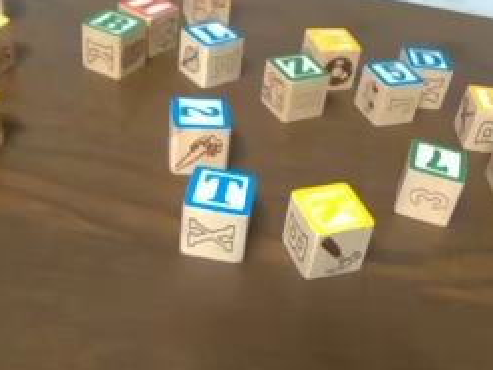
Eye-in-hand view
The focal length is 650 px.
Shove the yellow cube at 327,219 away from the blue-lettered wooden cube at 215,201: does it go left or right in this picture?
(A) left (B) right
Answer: (B)
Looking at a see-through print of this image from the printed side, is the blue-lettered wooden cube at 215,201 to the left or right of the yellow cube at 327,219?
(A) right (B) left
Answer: (B)
